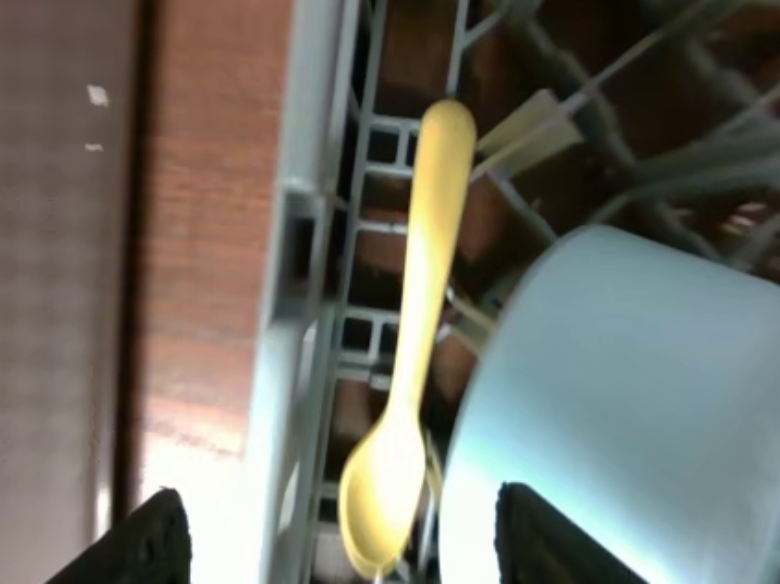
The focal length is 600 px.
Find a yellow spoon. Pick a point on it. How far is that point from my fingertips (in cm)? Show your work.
Where the fingertips would meet: at (329, 539), depth ≈ 9.5 cm
Yellow spoon: at (383, 472), depth ≈ 20.2 cm
Ahead = object depth − fingertip depth = 20.2 − 9.5 = 10.7 cm
Right of the fingertips ≈ 1.8 cm
Down from the fingertips ≈ 1.7 cm
Straight-line distance = √(ahead² + right² + down²) = √(10.7² + 1.8² + 1.7²) = 11.0 cm
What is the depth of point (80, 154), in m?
0.23
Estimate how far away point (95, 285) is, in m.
0.23
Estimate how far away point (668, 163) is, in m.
0.19
